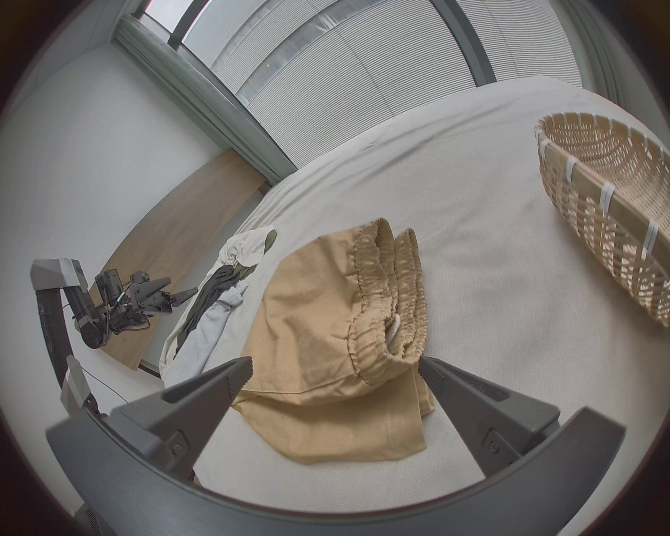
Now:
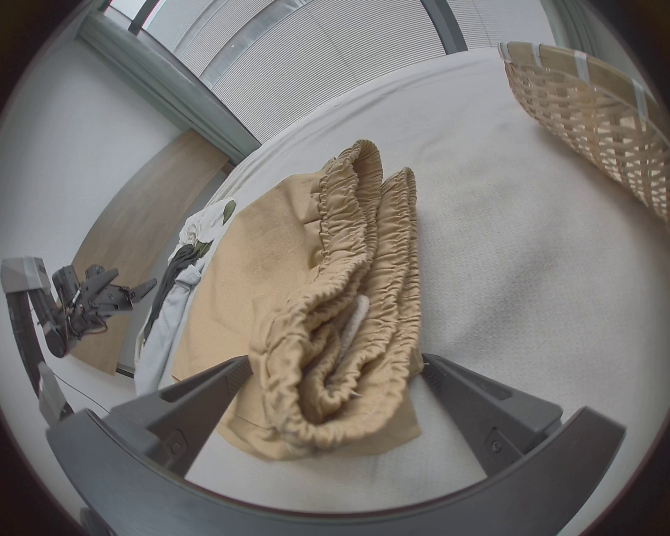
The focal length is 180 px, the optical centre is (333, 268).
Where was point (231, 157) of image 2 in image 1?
[268, 178]
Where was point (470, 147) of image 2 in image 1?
[495, 231]
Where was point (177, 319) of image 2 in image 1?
[216, 335]
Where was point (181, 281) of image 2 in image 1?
[223, 301]
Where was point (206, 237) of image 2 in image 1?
[247, 261]
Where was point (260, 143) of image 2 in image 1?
[295, 168]
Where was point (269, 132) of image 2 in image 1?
[305, 156]
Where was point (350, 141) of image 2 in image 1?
[390, 197]
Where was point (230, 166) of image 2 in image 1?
[266, 186]
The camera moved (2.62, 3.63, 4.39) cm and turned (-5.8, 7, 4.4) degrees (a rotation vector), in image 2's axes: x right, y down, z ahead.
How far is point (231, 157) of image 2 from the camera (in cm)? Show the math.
Same point in image 1: (268, 178)
Lens distortion: too large to triangulate
Depth ≈ 109.1 cm
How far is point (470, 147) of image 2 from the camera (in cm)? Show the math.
Same point in image 1: (495, 231)
Lens distortion: too large to triangulate
Depth ≈ 11.0 cm
